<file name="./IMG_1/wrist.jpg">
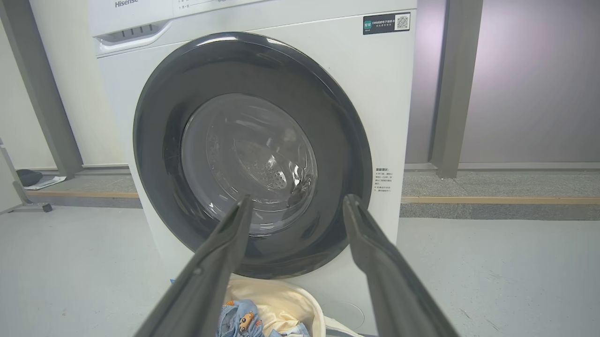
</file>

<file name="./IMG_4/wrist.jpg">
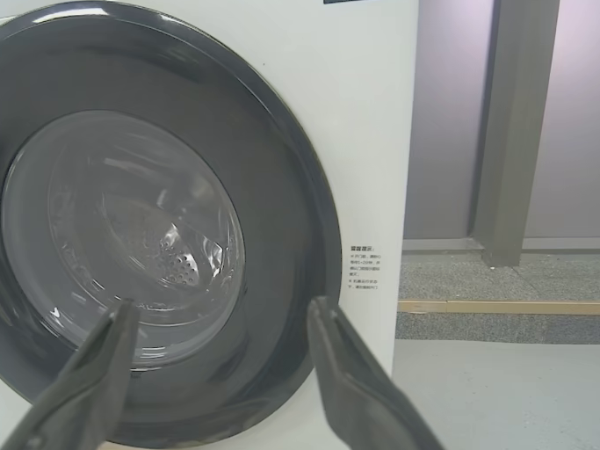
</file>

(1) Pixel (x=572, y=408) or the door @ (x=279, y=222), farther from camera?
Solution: pixel (x=572, y=408)
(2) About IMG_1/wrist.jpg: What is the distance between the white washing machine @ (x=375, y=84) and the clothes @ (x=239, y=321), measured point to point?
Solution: ~504 mm
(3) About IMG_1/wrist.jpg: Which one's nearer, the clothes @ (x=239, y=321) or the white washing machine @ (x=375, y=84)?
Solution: the white washing machine
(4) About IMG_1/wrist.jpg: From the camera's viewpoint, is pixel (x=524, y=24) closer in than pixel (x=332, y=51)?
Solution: no
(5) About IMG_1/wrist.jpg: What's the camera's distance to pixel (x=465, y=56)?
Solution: ~1056 mm
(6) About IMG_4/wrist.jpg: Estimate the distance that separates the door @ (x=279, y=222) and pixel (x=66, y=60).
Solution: ~250 mm
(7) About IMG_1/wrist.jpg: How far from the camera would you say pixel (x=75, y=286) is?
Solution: ~790 mm
